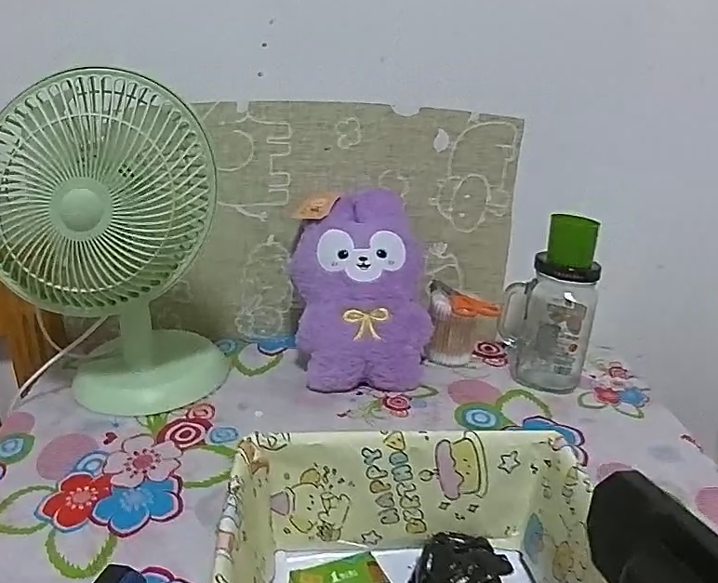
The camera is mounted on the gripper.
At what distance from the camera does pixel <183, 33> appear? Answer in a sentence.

The distance from the camera to pixel <183, 33> is 58.2 centimeters.

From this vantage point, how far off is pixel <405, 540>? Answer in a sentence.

The range from the camera to pixel <405, 540> is 33.5 centimeters.

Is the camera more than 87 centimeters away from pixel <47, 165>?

no

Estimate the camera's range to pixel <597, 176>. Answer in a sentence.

Pixel <597, 176> has a depth from the camera of 66.6 centimeters.

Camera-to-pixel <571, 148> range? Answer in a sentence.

The depth of pixel <571, 148> is 65.3 centimeters.

